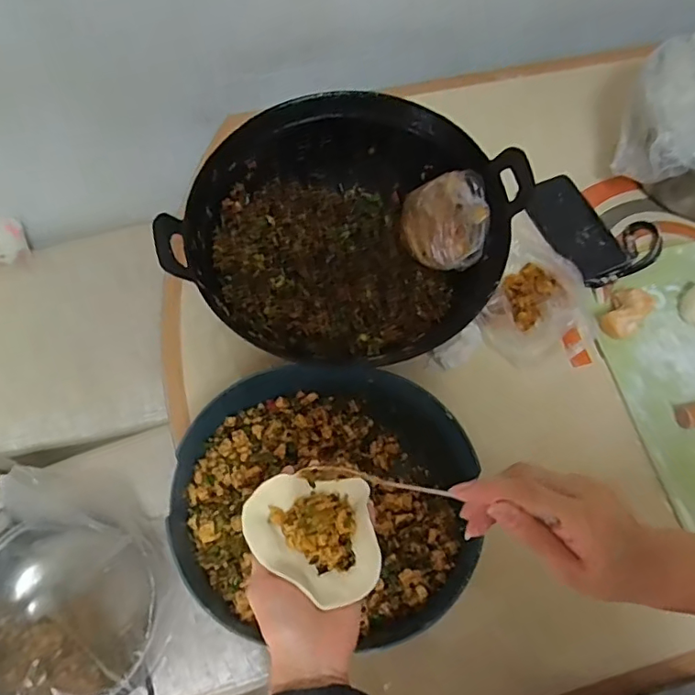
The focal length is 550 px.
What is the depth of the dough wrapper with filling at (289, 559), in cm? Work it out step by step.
Endpoints: (246, 542), (378, 542)
Physical span ~ 10.7 cm
Span in the image = 378 - 246 = 132 px
Depth = focal length * physical span / span in the image = 550 * 10.7 / 132 = 44.6 cm
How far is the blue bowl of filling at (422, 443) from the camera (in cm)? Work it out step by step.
Endpoints: (169, 542), (483, 543)
Physical span ~ 31.9 cm
Span in the image = sqrt((483 - 169)**2 + (543 - 542)**2) = 314 px
Depth = focal length * physical span / span in the image = 550 * 31.9 / 314 = 55.9 cm
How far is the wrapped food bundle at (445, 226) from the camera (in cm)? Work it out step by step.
Endpoints: (446, 173), (446, 271)
Physical span ~ 11.4 cm
Span in the image = 271 - 173 = 98 px
Depth = focal length * physical span / span in the image = 550 * 11.4 / 98 = 64.0 cm
